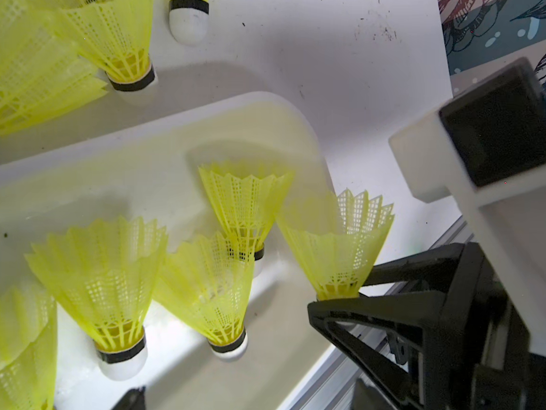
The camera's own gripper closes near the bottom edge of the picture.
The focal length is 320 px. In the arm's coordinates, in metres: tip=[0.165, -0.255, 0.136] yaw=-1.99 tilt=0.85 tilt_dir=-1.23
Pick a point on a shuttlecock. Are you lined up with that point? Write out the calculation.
Shuttlecock: at (95, 265)
Where the gripper would land if lowered vertically: (141, 334)
Error right in the picture ≈ -0.023 m
Error up in the picture ≈ 0.036 m
Picture right, in the arm's axes = (cos(yaw), sin(yaw)) = (cos(-1.99), sin(-1.99)) = (-0.407, -0.913)
Picture up, in the arm's axes = (-sin(yaw), cos(yaw)) = (0.913, -0.407)
Move = error right × picture right + error up × picture up = -0.023 × (-0.407, -0.913) + 0.036 × (0.913, -0.407) = (0.042, 0.006) m
Target = tip + move = (0.165, -0.255) + (0.042, 0.006) = (0.207, -0.249) m
Length of the move = √(0.042² + 0.006²) = 0.042 m
Lined up (within 0.02 m)? 0.042 ≥ 0.02, so no
